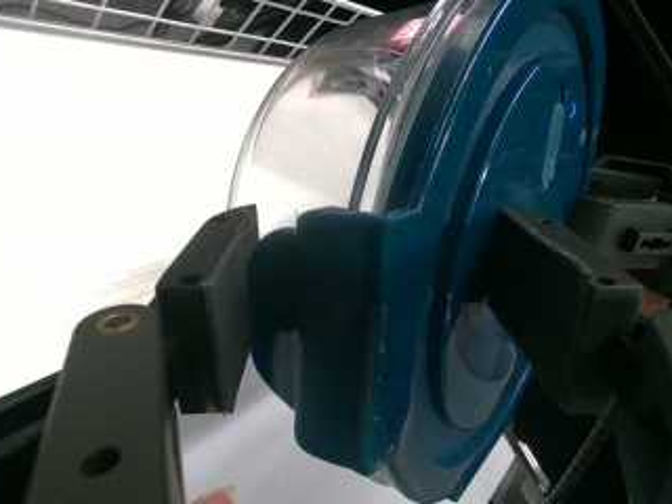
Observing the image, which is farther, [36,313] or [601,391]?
[36,313]

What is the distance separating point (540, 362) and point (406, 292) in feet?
0.106

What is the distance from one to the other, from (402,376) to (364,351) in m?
0.012

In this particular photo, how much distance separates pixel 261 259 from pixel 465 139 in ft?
0.158

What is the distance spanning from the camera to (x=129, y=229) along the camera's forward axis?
37.9 cm

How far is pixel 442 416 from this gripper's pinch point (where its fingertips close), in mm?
41

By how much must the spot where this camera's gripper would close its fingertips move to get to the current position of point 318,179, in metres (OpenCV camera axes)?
(-0.018, -0.025, 0.005)

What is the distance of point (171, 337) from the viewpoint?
7.8 centimetres

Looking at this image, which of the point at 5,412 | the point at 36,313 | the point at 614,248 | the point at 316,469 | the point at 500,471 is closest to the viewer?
the point at 5,412

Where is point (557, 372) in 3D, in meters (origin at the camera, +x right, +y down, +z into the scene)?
(0.043, 0.023, 0.086)

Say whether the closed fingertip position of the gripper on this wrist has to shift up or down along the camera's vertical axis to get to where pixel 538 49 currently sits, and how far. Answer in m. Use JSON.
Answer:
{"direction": "up", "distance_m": 0.056}

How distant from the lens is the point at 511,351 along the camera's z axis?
160 millimetres

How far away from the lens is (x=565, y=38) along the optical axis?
125 mm

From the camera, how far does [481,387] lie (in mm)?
143

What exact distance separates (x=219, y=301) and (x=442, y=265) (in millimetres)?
45

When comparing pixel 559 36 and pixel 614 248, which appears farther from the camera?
pixel 614 248

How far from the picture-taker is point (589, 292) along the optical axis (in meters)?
0.077

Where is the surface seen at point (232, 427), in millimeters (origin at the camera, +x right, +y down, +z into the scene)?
(-85, 145, 377)

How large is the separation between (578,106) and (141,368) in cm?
15.4

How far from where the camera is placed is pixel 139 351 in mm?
67

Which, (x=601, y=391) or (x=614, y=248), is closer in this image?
(x=601, y=391)

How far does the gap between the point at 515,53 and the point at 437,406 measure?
8.6 centimetres

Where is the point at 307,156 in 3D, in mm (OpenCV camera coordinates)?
(-8, -26, 126)

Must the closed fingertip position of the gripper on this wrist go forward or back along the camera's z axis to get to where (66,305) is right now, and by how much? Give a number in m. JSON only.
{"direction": "forward", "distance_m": 0.211}

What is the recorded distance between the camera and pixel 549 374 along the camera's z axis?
0.293 ft

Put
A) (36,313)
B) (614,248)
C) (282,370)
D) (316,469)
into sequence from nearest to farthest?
(282,370), (614,248), (36,313), (316,469)

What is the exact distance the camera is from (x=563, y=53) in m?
0.126
